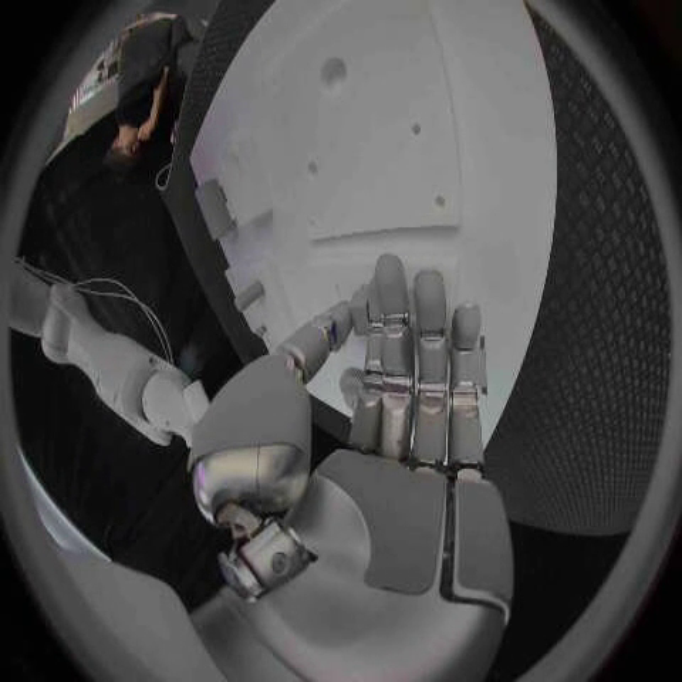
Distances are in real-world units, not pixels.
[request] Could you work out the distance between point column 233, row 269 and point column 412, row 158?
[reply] 26.7 cm.
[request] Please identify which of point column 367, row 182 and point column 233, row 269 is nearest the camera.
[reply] Point column 367, row 182.
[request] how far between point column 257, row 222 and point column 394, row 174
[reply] 15.1 cm.
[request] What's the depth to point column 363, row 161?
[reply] 8.8 cm.
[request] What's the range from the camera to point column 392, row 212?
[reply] 9.5 cm.
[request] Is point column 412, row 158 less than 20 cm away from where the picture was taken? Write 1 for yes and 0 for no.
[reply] 1
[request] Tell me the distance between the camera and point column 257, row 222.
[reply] 17.4 cm.
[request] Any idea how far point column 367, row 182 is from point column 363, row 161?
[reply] 1.0 cm.
